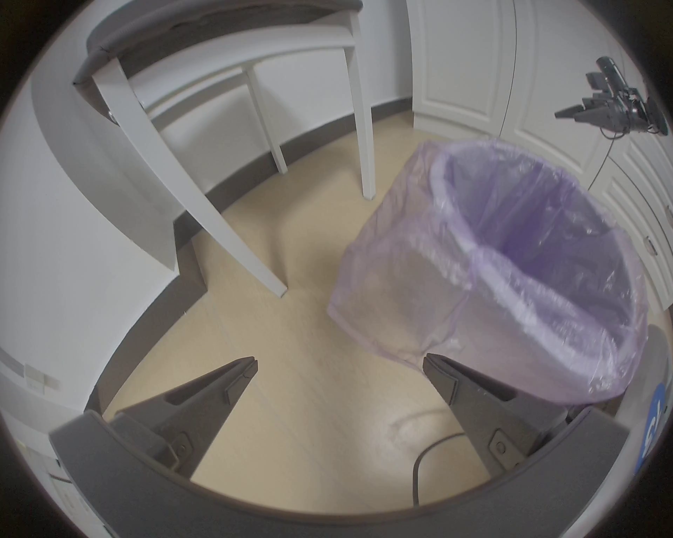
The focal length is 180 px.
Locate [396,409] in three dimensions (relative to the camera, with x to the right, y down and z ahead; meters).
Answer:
(0.092, 0.210, 0.222)

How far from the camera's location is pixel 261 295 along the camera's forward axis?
36.5 centimetres

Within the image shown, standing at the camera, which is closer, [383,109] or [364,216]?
[364,216]

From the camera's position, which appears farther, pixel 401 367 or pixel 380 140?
pixel 380 140

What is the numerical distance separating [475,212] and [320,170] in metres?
0.53

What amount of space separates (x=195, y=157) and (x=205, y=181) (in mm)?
84

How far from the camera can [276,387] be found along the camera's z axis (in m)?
0.27

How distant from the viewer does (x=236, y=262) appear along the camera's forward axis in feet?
1.40

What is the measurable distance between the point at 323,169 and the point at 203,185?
1.321ft

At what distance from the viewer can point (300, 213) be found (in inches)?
18.74

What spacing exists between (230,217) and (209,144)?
0.24 m

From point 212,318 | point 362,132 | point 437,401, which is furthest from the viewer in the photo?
point 212,318

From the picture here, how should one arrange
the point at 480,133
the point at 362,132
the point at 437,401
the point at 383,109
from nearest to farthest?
the point at 437,401
the point at 362,132
the point at 480,133
the point at 383,109

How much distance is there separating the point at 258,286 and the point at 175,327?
10.56 inches

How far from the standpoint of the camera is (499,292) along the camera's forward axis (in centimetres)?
6.2

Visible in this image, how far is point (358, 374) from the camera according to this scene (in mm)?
261

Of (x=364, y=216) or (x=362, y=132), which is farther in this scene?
(x=364, y=216)

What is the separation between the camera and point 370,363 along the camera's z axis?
0.27 meters

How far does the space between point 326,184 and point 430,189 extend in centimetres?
48.6

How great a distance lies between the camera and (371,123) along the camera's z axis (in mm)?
300

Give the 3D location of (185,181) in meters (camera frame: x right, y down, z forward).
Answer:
(-0.147, -0.086, 0.135)

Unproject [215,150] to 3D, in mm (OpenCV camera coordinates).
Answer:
(-371, -369, 432)

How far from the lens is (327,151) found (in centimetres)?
65.8
